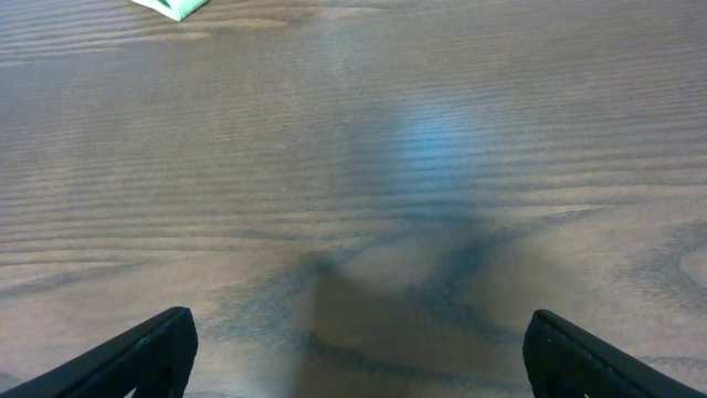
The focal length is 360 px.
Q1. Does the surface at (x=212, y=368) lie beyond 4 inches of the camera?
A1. yes

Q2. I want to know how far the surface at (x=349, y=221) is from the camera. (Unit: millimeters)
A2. about 199 millimeters

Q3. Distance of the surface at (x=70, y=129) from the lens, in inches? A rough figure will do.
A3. about 10 inches

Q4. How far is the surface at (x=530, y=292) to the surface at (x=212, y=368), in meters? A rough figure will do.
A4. about 0.16 meters

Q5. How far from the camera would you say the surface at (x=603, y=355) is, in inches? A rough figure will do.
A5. about 3 inches

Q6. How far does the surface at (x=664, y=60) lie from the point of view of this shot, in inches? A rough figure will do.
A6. about 9 inches

